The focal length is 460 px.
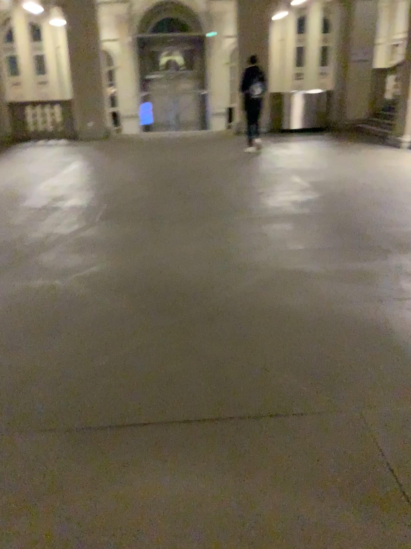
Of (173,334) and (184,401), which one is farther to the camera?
(173,334)

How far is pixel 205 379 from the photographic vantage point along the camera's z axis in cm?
219

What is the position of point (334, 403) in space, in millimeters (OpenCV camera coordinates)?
(562, 584, 1998)

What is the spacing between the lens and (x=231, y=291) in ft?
10.1

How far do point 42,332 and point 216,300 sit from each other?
3.50 feet

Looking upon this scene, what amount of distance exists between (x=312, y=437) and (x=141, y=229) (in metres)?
3.03

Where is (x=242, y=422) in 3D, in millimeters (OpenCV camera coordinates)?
(155, 638, 1907)

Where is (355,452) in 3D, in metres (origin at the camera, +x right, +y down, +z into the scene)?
(0.57, 0.69, 1.73)

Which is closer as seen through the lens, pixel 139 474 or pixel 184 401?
pixel 139 474

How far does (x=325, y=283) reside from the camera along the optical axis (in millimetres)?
3162

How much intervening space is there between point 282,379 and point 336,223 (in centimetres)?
267

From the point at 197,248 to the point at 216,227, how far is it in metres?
0.63

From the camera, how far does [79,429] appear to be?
1.88 metres

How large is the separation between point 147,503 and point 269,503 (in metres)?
0.41

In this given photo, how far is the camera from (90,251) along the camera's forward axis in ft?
12.9

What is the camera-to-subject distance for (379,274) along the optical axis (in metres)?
3.30

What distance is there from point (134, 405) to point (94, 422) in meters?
0.19

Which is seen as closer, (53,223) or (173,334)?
(173,334)

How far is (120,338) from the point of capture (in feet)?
8.38

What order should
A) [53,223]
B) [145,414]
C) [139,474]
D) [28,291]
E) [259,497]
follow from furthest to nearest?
[53,223] → [28,291] → [145,414] → [139,474] → [259,497]

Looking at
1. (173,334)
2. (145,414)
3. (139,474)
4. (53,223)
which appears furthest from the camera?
(53,223)

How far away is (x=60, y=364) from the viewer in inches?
91.7

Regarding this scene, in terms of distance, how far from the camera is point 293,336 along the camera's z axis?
252 centimetres
